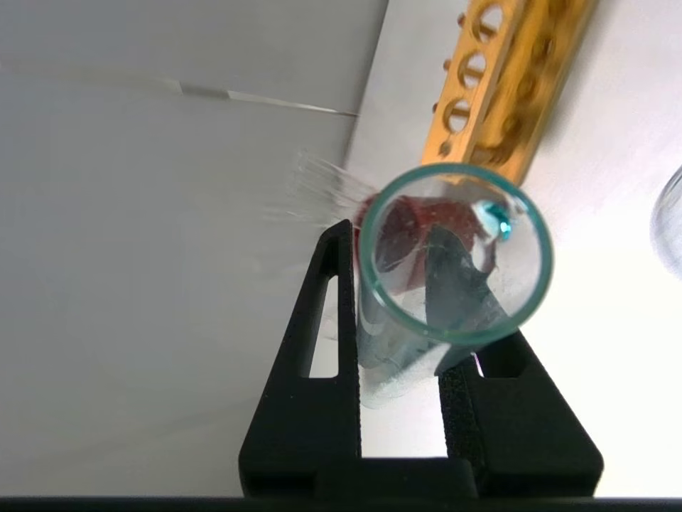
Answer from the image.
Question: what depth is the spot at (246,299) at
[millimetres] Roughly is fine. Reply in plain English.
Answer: Estimated at 562 mm.

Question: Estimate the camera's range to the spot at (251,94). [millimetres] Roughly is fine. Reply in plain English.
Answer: Its depth is about 438 mm.

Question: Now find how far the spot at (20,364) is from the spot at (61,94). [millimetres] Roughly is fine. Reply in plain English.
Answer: Roughly 260 mm.

